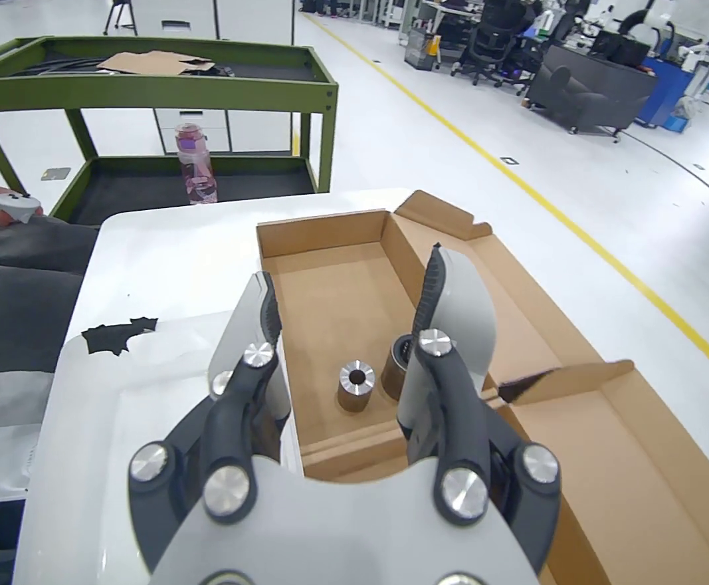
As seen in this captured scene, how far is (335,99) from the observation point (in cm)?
61.0

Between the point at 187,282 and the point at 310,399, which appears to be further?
the point at 187,282

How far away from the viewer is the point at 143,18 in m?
1.357

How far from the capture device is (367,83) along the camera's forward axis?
320.0cm

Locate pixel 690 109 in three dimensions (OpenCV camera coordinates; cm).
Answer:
(455.2, -245.5, 368.8)

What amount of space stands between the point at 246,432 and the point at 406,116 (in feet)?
10.141

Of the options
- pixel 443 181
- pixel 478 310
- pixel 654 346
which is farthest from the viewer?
pixel 443 181

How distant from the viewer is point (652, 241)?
6.003ft

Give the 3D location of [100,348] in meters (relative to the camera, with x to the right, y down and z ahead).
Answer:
(-0.250, 0.055, 0.309)

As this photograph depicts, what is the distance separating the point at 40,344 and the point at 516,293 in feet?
2.663

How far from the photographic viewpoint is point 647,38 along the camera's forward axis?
98.38 inches

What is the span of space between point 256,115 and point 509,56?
154.03 inches

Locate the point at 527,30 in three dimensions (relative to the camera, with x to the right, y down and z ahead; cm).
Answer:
(218.2, -331.4, 360.7)

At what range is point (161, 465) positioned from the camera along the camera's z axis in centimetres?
6.9

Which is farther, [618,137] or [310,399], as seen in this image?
[618,137]

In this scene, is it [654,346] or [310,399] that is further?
[654,346]

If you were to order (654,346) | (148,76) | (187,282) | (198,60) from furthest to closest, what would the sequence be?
(654,346)
(198,60)
(148,76)
(187,282)

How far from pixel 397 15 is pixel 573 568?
23.814 ft

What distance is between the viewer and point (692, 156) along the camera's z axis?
319.4 cm

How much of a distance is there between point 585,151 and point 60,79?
3579 mm

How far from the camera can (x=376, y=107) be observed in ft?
8.982

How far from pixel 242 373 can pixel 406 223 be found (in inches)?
18.15

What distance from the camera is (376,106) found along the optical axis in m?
2.760
